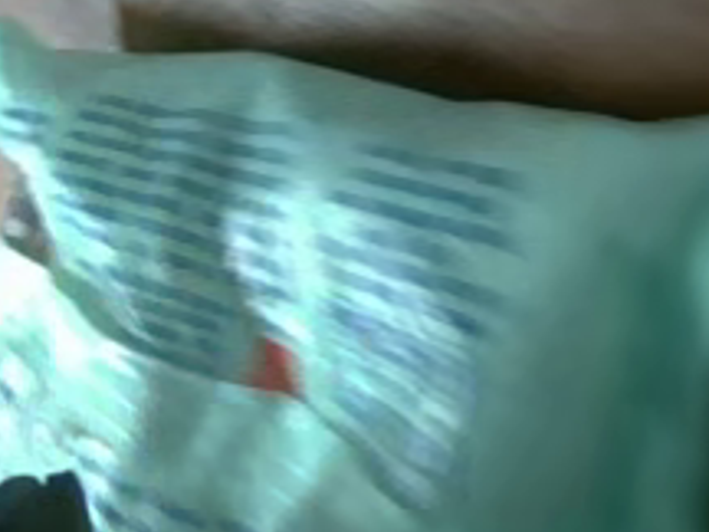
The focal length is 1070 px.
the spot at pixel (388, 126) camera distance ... 8.7 centimetres.
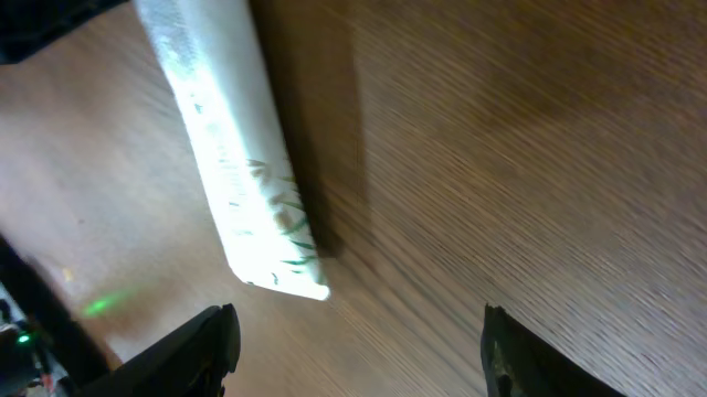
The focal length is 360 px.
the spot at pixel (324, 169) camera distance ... 17.8 centimetres.
